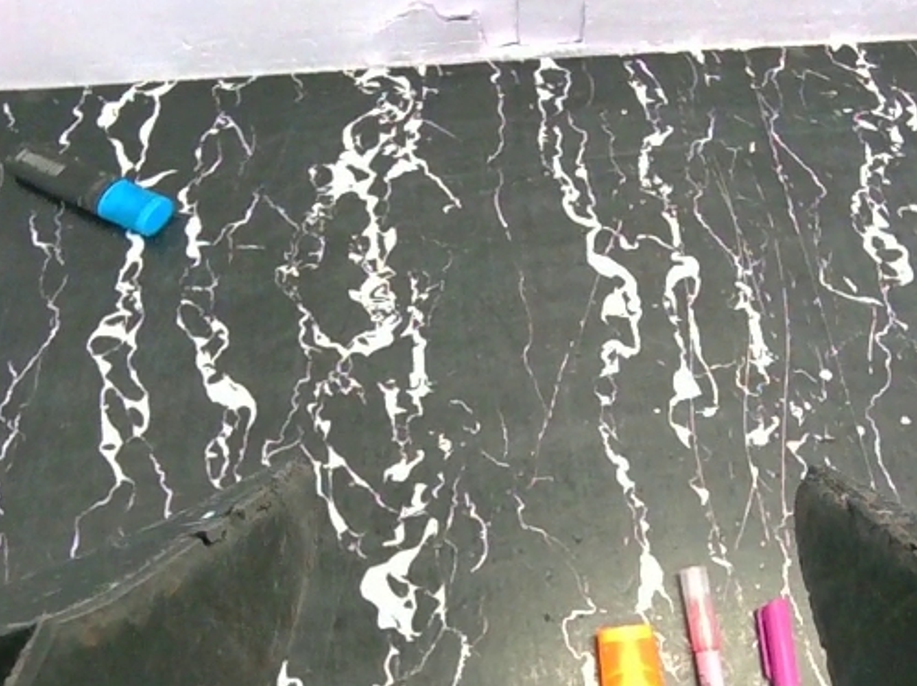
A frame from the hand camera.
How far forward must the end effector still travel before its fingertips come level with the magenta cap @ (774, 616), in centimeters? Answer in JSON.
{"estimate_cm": 7}
